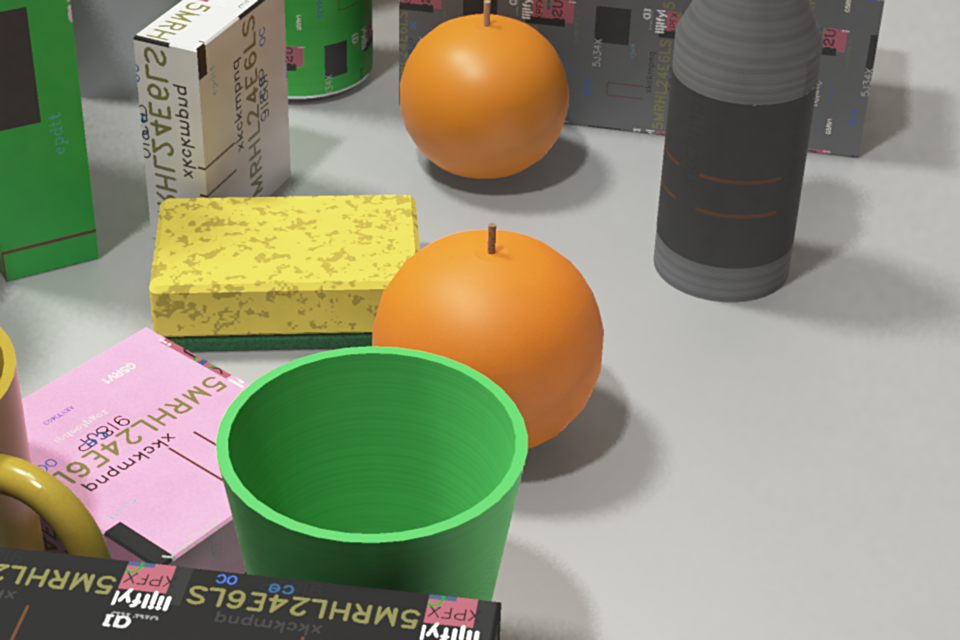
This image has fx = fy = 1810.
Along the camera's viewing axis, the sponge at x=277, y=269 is 25 inches out.
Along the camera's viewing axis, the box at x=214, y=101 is 26 inches out.
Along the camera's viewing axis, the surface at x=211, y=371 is 22 inches out.
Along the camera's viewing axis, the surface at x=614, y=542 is 22 inches out.
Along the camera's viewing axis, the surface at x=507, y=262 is 22 inches out.
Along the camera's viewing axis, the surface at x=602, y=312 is 26 inches out.
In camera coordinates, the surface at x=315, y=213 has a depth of 26 inches.
